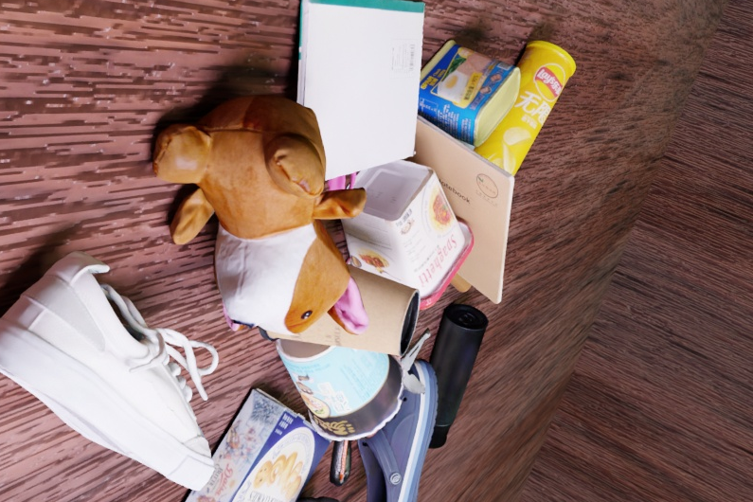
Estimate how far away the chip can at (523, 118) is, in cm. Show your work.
Edges: (558, 45), (491, 162)
Physical size parallel to the image plane ≈ 17.3 cm
Size in pixels = √((558 − 491)² + (162 − 45)²) = 135 px
Focal length ≈ 870 px
Depth = focal length × physical size / size in pixels = 870 × 17.3 / 135 = 111.5 cm
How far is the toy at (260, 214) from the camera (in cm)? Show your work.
Edges: (269, 95), (269, 332)
Physical size parallel to the image plane ≈ 17.0 cm
Size in pixels = 332 − 95 = 237 px
Depth = focal length × physical size / size in pixels = 870 × 17.0 / 237 = 62.4 cm
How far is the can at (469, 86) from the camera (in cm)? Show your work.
Edges: (421, 69), (507, 113)
Physical size parallel to the image plane ≈ 10.0 cm
Size in pixels = √((507 − 421)² + (113 − 69)²) = 97 px
Depth = focal length × physical size / size in pixels = 870 × 10.0 / 97 = 89.7 cm
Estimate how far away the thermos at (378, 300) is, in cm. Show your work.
Edges: (265, 332), (404, 352)
Physical size parallel to the image plane ≈ 12.4 cm
Size in pixels = √((404 − 265)² + (352 − 332)²) = 140 px
Depth = focal length × physical size / size in pixels = 870 × 12.4 / 140 = 77.1 cm
